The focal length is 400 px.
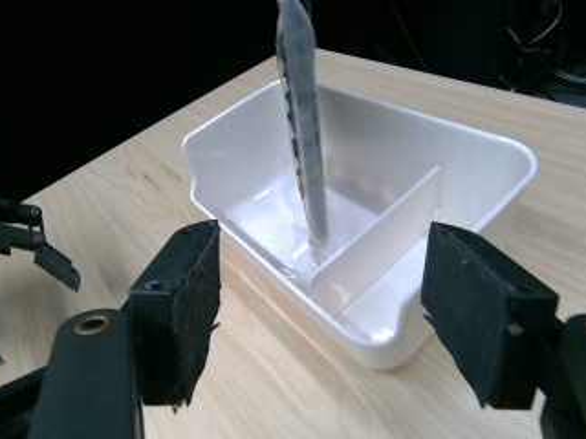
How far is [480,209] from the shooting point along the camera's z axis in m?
0.273

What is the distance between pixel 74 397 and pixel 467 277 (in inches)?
2.84

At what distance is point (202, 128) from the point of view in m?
0.331

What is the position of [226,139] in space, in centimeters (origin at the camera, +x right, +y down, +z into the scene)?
(-5.9, -7.1, 35.2)

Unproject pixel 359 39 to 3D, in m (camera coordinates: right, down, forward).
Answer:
(0.239, -0.648, 1.430)

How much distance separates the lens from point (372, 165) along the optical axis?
342mm

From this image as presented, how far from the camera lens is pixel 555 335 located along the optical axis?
0.070 m

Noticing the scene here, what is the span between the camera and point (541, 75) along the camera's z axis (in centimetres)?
143.7

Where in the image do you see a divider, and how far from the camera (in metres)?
(381, 227), 0.259 metres

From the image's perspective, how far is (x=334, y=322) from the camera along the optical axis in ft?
0.726

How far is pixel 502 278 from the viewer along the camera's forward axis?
0.072 metres

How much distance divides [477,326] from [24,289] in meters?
0.434

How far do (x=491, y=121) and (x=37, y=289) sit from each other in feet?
1.565

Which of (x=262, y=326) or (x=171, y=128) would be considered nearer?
(x=262, y=326)

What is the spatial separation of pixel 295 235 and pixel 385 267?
88 millimetres

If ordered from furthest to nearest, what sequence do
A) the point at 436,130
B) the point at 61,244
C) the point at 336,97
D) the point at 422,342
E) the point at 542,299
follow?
1. the point at 61,244
2. the point at 336,97
3. the point at 436,130
4. the point at 422,342
5. the point at 542,299

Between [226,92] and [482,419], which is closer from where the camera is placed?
[482,419]

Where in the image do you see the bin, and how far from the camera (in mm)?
(482, 156), 254 mm

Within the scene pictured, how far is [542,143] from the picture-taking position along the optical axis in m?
0.359
